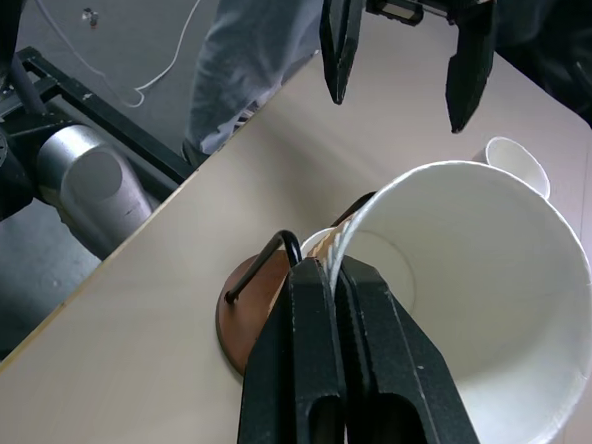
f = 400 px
What's the spatial distance between the point at [554, 77] and the point at [478, 184]? (in cm)
=> 102.0
closest to cam between the point at [478, 184] and the point at [272, 138]?
=> point at [478, 184]
Let me know the depth of the point at [554, 77]. (in cm)
=> 90.4
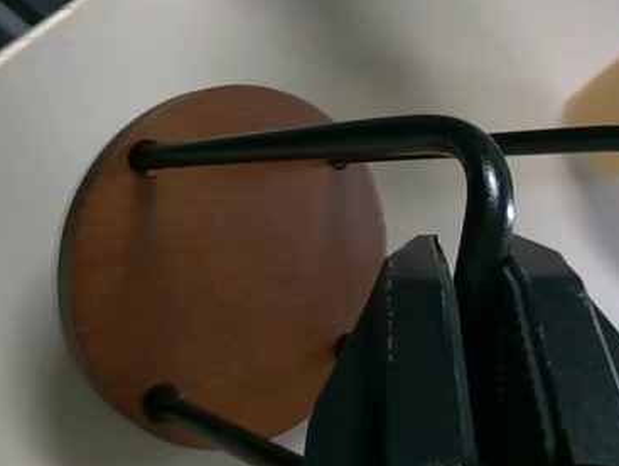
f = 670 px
What's the spatial distance between the point at [290, 183] and the point at [247, 56]? (in cm)
=> 11.9
closest to cam between the point at [511, 308] and the point at [226, 240]?
=> point at [511, 308]
Let me know the depth of the point at [247, 56]. (in cm)
=> 26.4
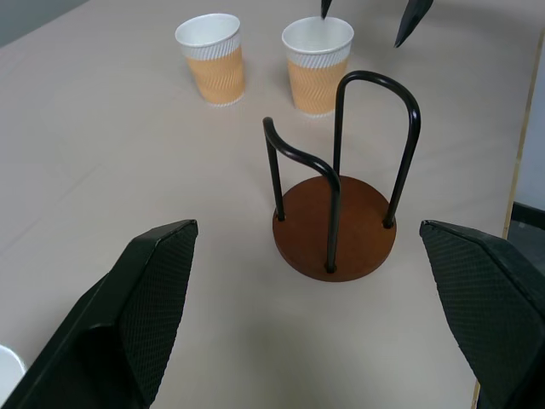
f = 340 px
What's the spatial distance between the point at [295, 124] and the point at [110, 277]? (in cm)
=> 34.0
closest to cam between the point at [40, 246] and the point at [110, 277]?
=> point at [110, 277]
Let me know the depth of the point at [293, 95]. (in cm)
=> 39.8
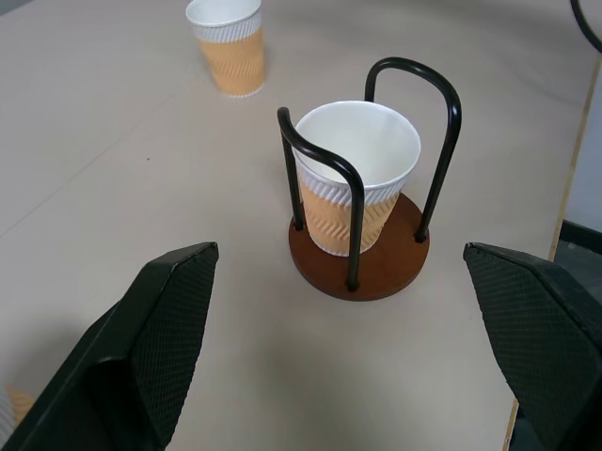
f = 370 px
What's the spatial distance between the point at [517, 350] and the point at [386, 390]? (in cm)
=> 16.0
Let me know the depth of the point at [386, 390]. (in cm)
=> 22.3
